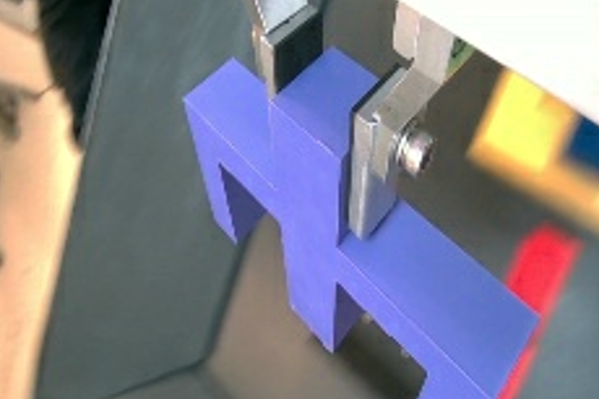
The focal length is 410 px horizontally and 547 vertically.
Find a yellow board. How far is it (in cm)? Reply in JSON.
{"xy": [524, 131], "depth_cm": 33.0}
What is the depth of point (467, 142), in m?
0.403
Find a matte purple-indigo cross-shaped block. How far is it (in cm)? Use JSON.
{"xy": [285, 157], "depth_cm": 14.4}
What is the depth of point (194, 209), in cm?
51.8
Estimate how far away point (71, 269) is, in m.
0.513
